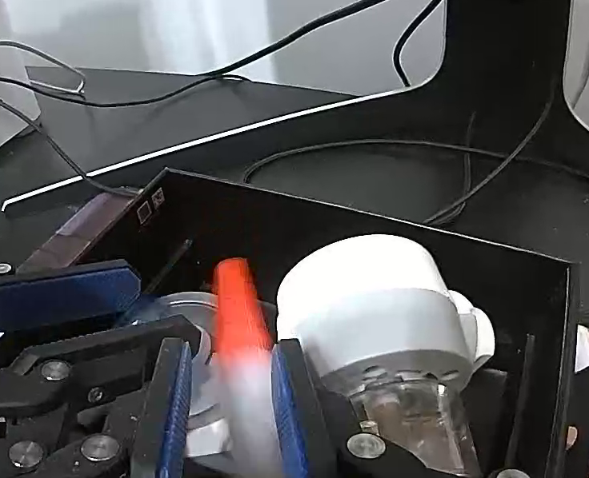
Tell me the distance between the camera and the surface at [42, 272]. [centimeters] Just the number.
14.4
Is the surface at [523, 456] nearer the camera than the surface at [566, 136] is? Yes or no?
Yes
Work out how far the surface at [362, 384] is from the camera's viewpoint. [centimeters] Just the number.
12.7
